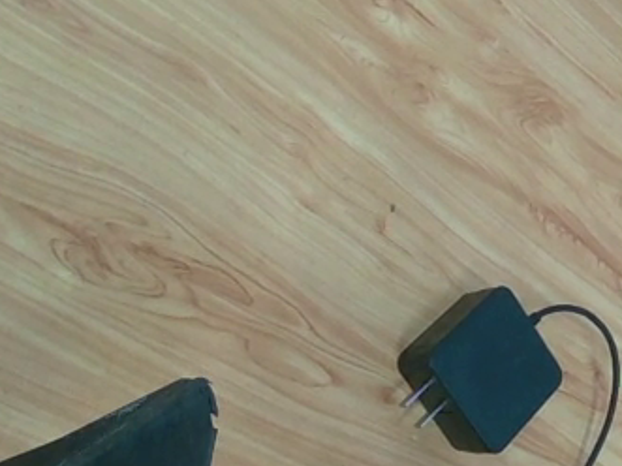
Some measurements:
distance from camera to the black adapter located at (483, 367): 0.375 meters
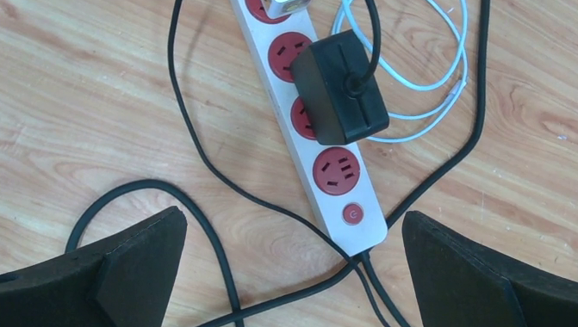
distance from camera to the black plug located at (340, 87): 0.211 meters
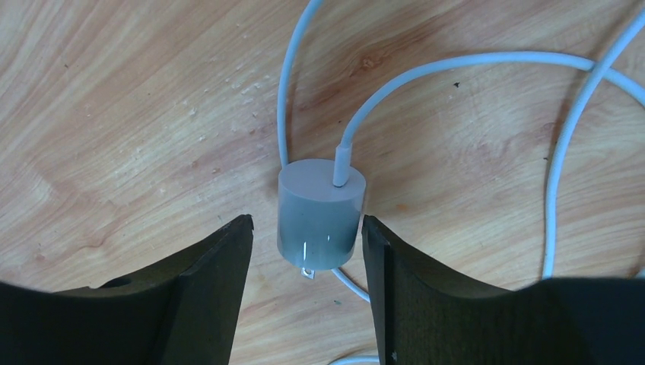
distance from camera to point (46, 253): 0.226 meters
